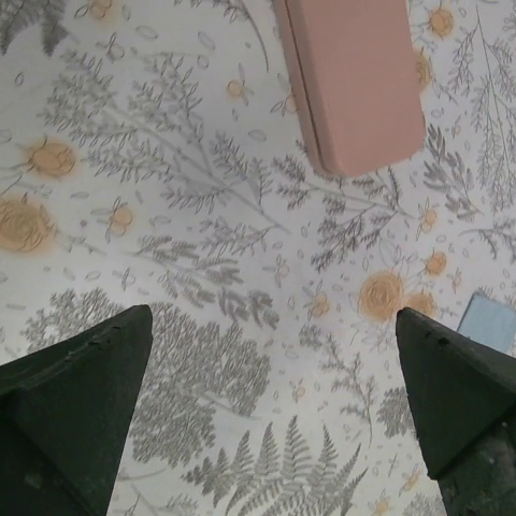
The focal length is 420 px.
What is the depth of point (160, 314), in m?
0.26
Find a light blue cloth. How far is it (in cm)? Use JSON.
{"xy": [488, 323], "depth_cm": 36.8}
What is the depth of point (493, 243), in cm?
35.2
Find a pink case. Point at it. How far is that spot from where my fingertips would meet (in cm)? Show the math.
Where the fingertips would meet: pixel (271, 316), depth: about 14.9 cm
Pink case: pixel (347, 47), depth: about 23.2 cm
Forward = object depth - fingertip depth = 23.2 - 14.9 = 8.3 cm
Right of the fingertips: about 4.1 cm
Down from the fingertips: about -13.9 cm
Straight-line distance = sqrt(forward^2 + right^2 + down^2) = sqrt(8.3^2 + 4.1^2 + (-13.9)^2) = 16.7 cm
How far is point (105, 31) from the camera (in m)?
0.21
